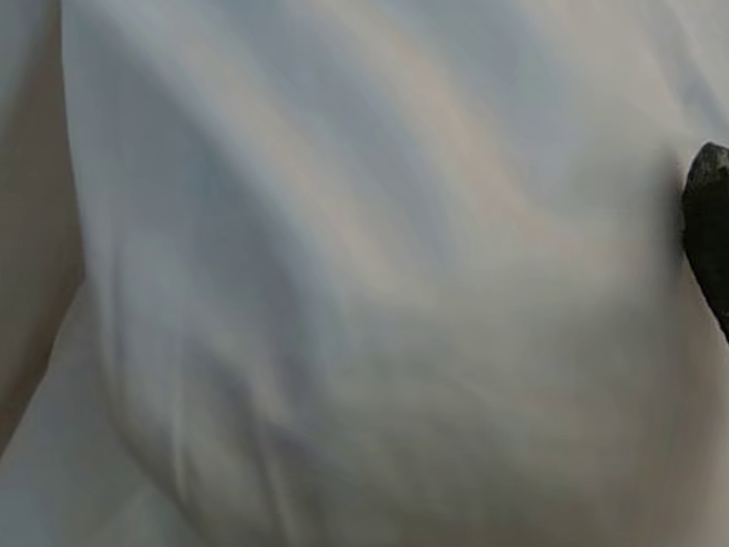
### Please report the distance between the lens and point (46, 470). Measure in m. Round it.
Roughly 0.17 m

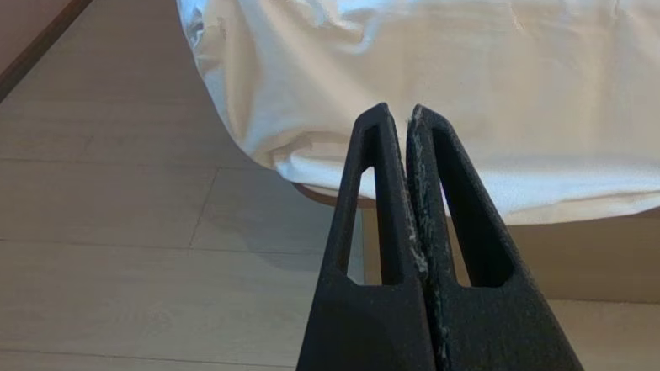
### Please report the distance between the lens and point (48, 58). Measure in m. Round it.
Roughly 1.39 m

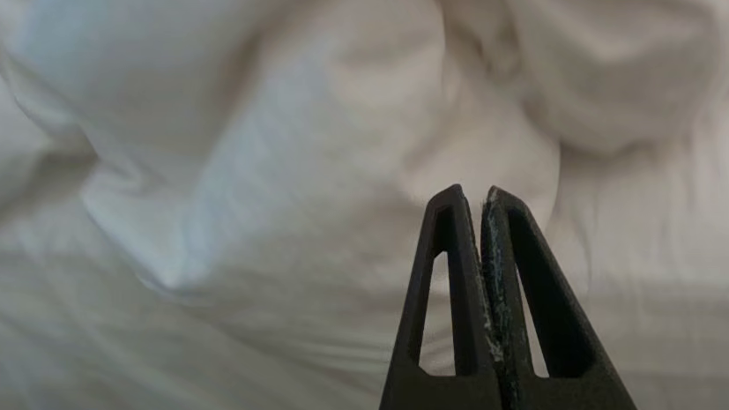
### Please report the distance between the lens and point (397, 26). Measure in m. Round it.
Roughly 0.25 m

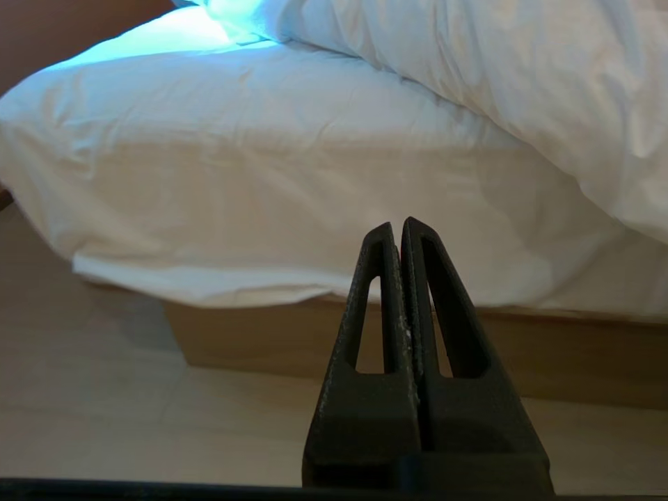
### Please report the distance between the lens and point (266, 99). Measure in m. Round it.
Roughly 0.57 m

